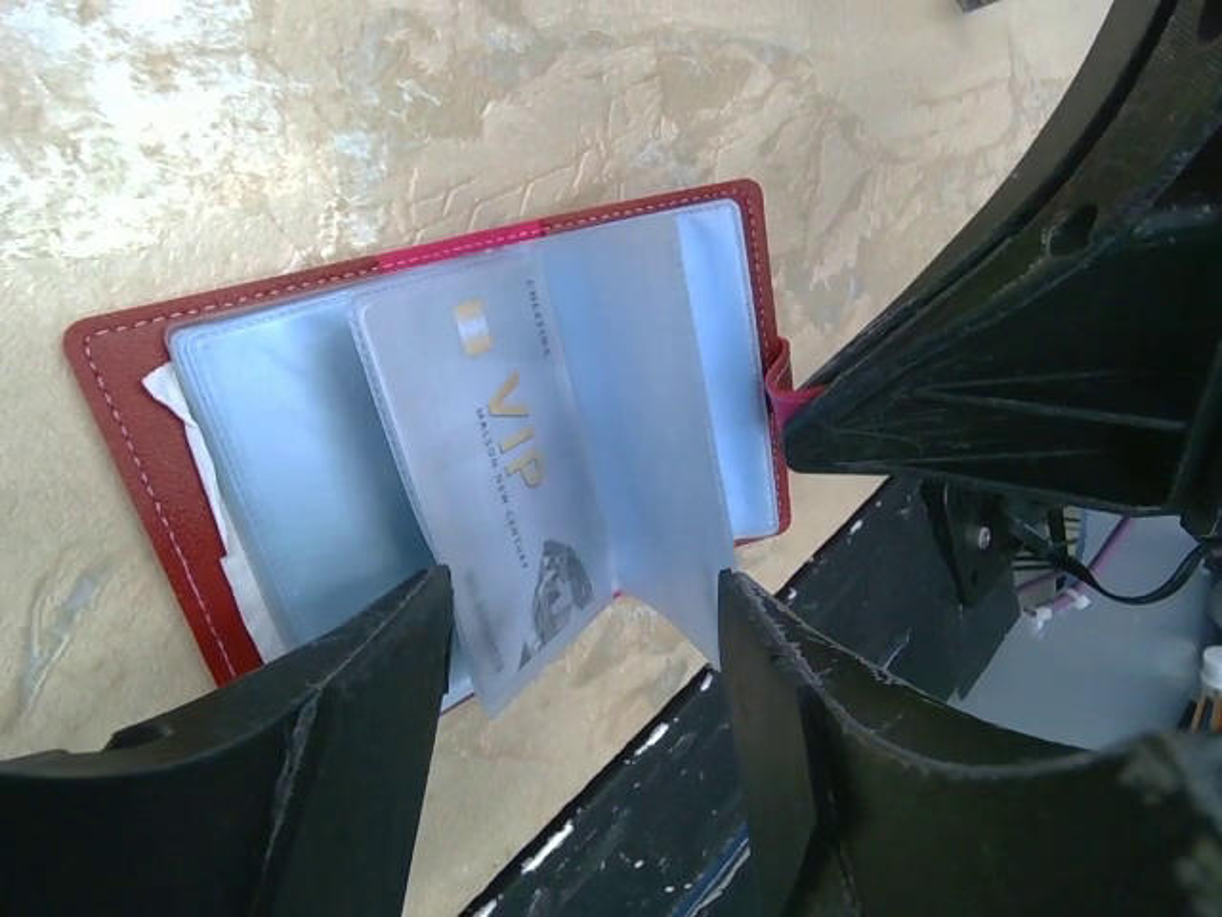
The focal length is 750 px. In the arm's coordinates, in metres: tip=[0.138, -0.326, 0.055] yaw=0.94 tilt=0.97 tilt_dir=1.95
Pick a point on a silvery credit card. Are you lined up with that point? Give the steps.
Silvery credit card: pixel (501, 497)
Where the gripper would land if it went straight down: (526, 569)
Error right in the image ≈ -0.007 m
Error up in the image ≈ 0.016 m
Image right, in the arm's axes = (cos(yaw), sin(yaw)) = (cos(0.94), sin(0.94)) = (0.590, 0.808)
Image up, in the arm's axes = (-sin(yaw), cos(yaw)) = (-0.808, 0.590)
Move = error right × image right + error up × image up = -0.007 × (0.590, 0.808) + 0.016 × (-0.808, 0.590) = (-0.017, 0.004) m
New position = tip + move = (0.138, -0.326) + (-0.017, 0.004) = (0.121, -0.322) m
Length of the move = √((-0.017)² + 0.004²) = 0.017 m
Lined up (within 0.02 m)? 0.017 < 0.02, so yes
